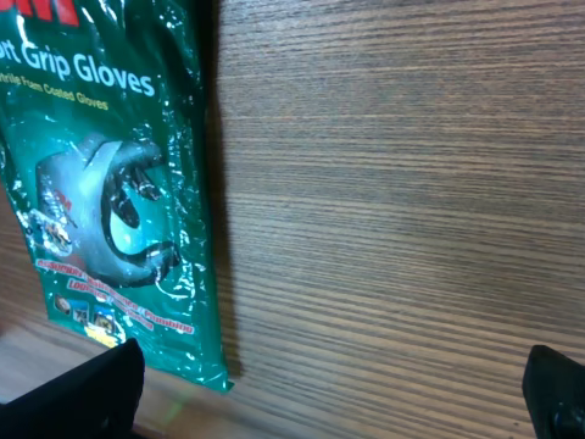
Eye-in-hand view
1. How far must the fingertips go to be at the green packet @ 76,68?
14.5 centimetres
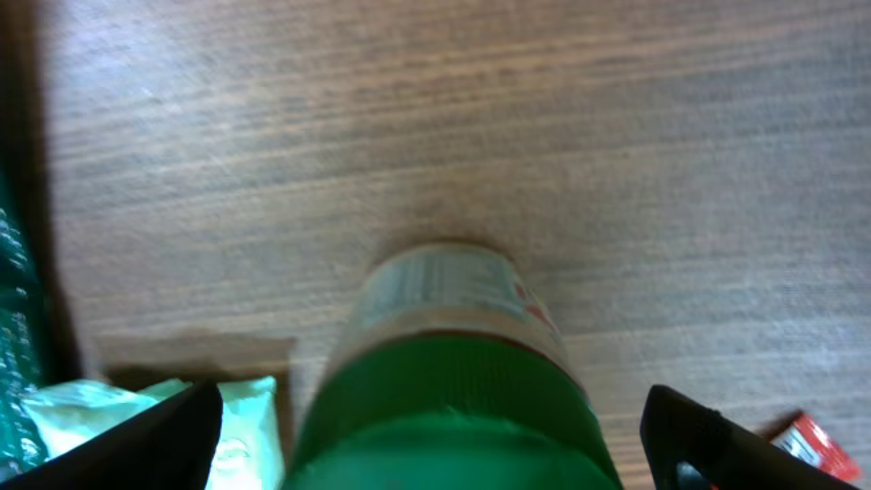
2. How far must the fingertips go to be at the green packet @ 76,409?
13.6 centimetres
